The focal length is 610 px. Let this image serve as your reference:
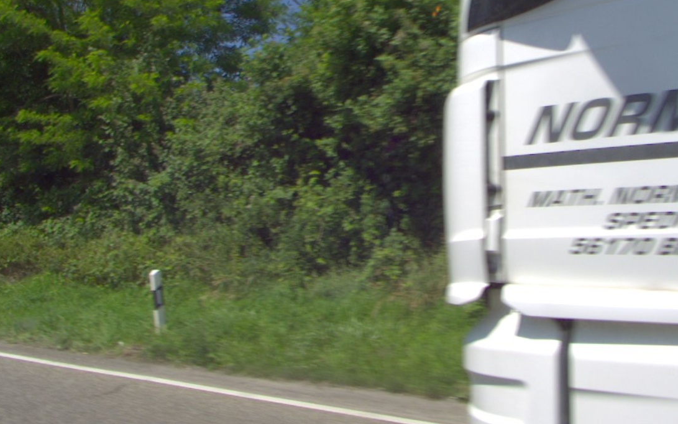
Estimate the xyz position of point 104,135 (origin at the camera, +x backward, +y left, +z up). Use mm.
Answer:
(-14861, 5710, 1774)

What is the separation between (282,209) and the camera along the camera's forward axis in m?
11.4

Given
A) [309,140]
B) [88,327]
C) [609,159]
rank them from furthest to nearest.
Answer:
[309,140] → [88,327] → [609,159]

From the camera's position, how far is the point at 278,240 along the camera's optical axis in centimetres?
1123

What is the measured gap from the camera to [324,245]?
10438 millimetres

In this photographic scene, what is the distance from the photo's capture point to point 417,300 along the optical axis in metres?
8.38

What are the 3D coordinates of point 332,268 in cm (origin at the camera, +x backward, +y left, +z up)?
(-1033, 11, -93)

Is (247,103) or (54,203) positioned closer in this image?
(247,103)

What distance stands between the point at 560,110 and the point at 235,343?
538 cm

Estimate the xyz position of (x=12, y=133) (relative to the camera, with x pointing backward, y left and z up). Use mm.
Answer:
(-15511, 8291, 1909)

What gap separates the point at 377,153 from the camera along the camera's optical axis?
10.0 m

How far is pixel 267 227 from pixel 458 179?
366 centimetres

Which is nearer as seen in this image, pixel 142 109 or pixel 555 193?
pixel 555 193

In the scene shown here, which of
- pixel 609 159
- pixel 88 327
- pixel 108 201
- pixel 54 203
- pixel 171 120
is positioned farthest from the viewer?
pixel 54 203

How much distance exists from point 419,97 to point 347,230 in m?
2.47

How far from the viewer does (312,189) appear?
11312mm

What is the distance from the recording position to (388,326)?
7.60m

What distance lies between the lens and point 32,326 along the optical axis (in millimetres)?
9027

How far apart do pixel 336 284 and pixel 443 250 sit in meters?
1.75

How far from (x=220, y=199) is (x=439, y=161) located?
4.68m

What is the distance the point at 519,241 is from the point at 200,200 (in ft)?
19.3

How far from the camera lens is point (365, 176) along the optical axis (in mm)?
10665

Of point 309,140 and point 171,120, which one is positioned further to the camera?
point 171,120
